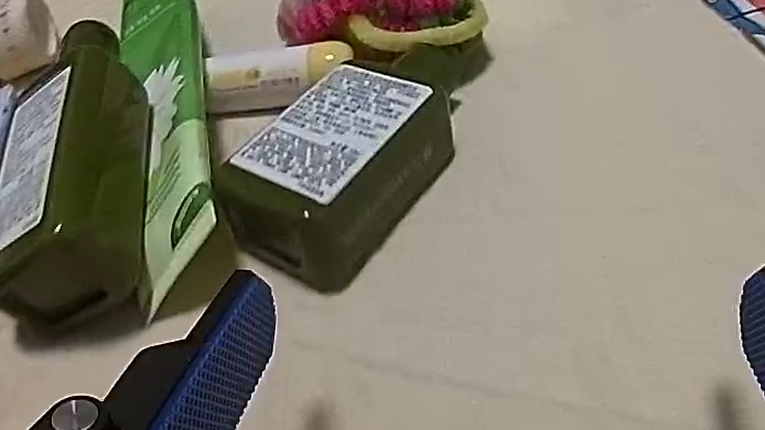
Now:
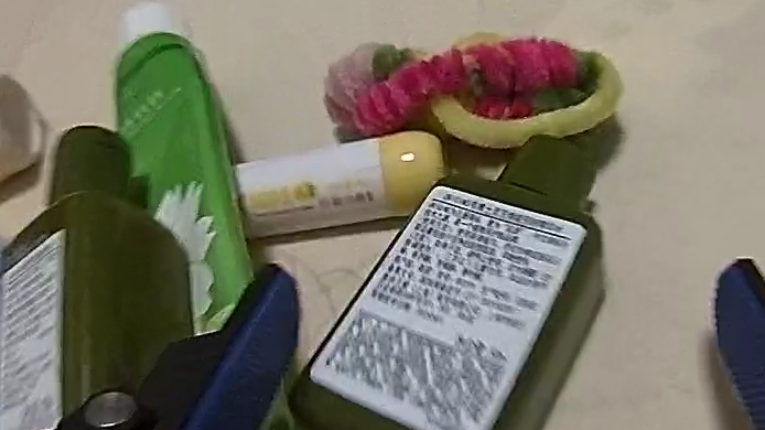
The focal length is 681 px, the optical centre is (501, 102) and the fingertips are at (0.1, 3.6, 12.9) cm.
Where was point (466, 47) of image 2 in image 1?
out of view
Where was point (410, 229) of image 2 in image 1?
[316, 86]
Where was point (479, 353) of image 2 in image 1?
[343, 150]
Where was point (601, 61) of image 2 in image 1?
[475, 1]
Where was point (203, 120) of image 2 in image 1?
[187, 28]
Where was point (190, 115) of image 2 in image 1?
[178, 24]
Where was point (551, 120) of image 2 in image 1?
[430, 33]
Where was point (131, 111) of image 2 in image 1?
[134, 20]
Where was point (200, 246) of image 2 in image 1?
[170, 95]
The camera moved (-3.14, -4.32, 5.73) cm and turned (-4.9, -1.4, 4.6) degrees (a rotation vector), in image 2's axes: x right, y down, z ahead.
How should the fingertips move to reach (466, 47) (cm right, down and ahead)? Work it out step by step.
Same point in image 1: out of view, so can't triangulate
Estimated depth: about 16.5 cm
Right of the camera = (x - centre x) * depth / focal length = (466 - 501) * 16.5 / 681 = -0.8 cm
Down from the camera = (y - centre y) * depth / focal length = (47 - 102) * 16.5 / 681 = -1.3 cm
Offset = (right, down, depth) - fingertips = (-0.8, -1.3, 16.5) - (0.1, 3.6, 12.9) = (-0.9, -4.9, 3.6) cm
Between the fingers? no
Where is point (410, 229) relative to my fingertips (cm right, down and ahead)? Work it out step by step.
Same point in image 1: (316, 86)
Lens distortion: small
Without the rotation = (316, 86) rotated by (4.9, 1.4, -4.6) degrees = (330, 42)
Shift in y = 42 - 229 = -187 px
Pixels from centre = 42 - 102 = -60 px
Depth = (focal length * move down - pixels from centre * move ahead) / shift = (681 * (-4.32) - (-60) * 5.73) / (-187) = (-2941.92 - (-343.8)) / (-187) = -2598.12 / (-187) = 13.9 cm
Right of the camera = (x - centre x) * depth / focal length = (410 - 501) * 13.9 / 681 = -1.9 cm
Down from the camera = (y - centre y) * depth / focal length = (229 - 102) * 13.9 / 681 = 2.6 cm
Offset = (right, down, depth) - fingertips = (-1.9, 2.6, 13.9) - (0.1, 3.6, 12.9) = (-2.0, -1.0, 1.0) cm
Between the fingers? maybe
